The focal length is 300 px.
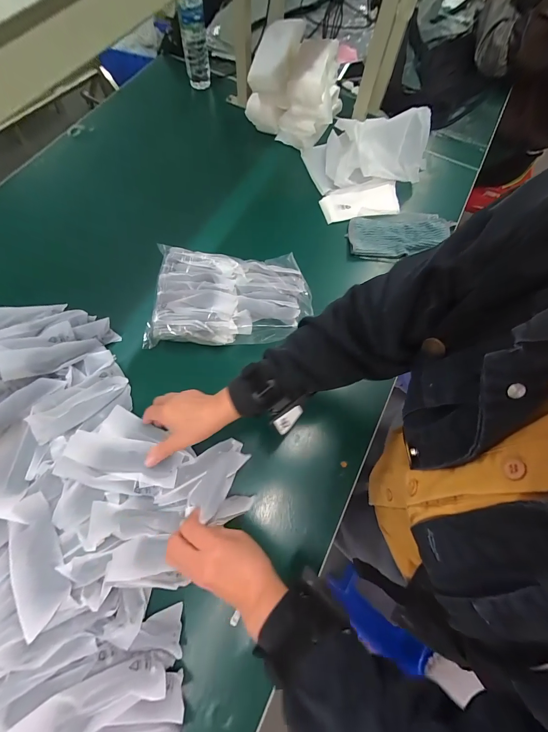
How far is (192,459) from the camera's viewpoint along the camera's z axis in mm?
493

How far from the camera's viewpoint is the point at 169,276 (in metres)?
0.57

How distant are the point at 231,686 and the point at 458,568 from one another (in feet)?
1.35

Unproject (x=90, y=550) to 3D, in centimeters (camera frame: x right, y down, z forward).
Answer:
(-24.6, 24.7, 40.8)

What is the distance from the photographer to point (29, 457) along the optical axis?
43.5 centimetres

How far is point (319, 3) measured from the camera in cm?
104.2

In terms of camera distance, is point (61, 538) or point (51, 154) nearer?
point (61, 538)

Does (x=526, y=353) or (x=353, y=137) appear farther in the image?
(x=353, y=137)

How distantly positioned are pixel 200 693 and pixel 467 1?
6.694 feet

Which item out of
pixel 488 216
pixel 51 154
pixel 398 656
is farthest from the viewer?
pixel 51 154

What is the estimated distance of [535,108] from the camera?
0.95m

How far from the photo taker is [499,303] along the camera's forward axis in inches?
8.34

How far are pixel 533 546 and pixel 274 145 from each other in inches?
37.57

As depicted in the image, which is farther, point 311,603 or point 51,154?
point 51,154

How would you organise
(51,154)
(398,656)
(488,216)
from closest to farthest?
(488,216) < (398,656) < (51,154)

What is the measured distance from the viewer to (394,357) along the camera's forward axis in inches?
13.43

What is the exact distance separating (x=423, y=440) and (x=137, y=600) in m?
0.44

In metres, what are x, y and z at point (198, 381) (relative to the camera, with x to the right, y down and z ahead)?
(-0.162, 0.033, 0.650)

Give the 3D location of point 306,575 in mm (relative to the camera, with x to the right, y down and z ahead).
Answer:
(38, 248, 360)

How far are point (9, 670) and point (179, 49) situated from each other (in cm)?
132.5

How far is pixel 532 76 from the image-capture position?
886mm

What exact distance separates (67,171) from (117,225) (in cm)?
20.5

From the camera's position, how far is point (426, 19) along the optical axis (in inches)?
43.76
